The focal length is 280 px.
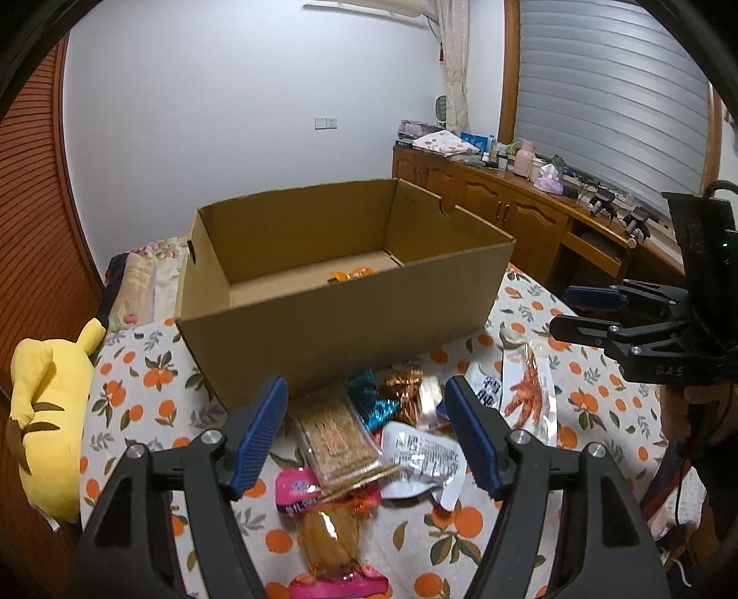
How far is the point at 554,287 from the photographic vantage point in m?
1.319

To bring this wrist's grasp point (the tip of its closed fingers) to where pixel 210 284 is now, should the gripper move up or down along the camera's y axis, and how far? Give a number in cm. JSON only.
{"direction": "up", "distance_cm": 5.7}

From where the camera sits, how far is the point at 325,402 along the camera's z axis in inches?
8.74

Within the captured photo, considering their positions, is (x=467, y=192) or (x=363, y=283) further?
(x=467, y=192)

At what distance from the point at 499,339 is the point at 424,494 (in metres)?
0.207

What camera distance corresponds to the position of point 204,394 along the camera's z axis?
0.237 m

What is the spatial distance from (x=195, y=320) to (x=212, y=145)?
1.909 m

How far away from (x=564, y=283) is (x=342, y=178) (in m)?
1.750

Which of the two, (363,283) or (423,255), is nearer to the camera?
(363,283)

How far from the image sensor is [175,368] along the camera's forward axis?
256mm

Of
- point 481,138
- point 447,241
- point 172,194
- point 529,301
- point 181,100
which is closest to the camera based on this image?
point 447,241

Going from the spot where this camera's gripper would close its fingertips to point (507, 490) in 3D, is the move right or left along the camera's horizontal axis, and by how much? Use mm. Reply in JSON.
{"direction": "right", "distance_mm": 36}

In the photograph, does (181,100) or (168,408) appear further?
(181,100)

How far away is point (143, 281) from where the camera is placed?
71.6 cm

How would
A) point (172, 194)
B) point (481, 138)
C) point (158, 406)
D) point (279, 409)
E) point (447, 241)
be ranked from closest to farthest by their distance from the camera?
point (279, 409), point (158, 406), point (447, 241), point (172, 194), point (481, 138)

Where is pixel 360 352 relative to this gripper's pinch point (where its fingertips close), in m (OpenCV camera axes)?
(-0.005, 0.005, 0.109)

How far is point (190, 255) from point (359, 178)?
7.033ft

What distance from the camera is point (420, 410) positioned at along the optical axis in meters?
0.230

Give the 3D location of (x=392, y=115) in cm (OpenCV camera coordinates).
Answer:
(19.8, -151.5, 188.9)

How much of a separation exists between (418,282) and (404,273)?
0.020 m

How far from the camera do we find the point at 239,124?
1.450m

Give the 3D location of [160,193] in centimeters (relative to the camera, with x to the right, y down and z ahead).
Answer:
(-139.4, -76.0, 142.5)

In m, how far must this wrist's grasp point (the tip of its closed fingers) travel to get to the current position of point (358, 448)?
0.089

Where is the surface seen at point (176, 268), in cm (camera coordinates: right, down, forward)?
(-73.1, -14.4, 90.3)

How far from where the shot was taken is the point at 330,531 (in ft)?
0.431

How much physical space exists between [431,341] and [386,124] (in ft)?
7.229

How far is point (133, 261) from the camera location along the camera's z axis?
0.758m
